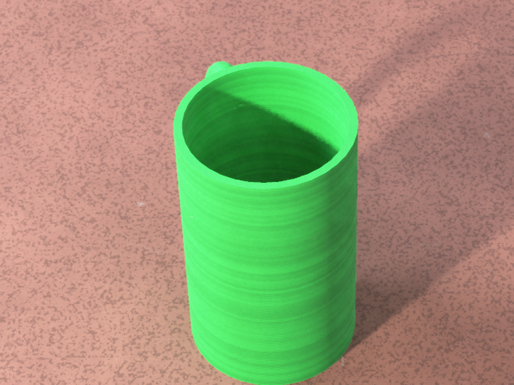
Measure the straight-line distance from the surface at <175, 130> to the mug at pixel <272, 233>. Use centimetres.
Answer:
5.0 centimeters
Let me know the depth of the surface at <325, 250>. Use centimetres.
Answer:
62.8 centimeters
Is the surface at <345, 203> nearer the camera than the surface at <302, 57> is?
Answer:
yes
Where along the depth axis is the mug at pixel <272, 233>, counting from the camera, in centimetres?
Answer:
61.1 centimeters
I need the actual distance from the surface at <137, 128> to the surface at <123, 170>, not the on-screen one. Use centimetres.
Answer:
2.6 centimeters
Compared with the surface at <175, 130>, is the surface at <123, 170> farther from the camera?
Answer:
yes
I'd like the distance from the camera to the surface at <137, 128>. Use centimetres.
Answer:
77.5 centimeters
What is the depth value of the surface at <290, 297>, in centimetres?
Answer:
63.7 centimeters
